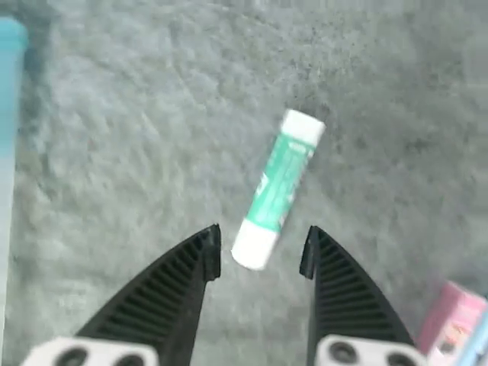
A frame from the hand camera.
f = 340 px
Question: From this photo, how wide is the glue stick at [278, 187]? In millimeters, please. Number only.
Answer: 21

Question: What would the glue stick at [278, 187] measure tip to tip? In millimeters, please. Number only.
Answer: 92

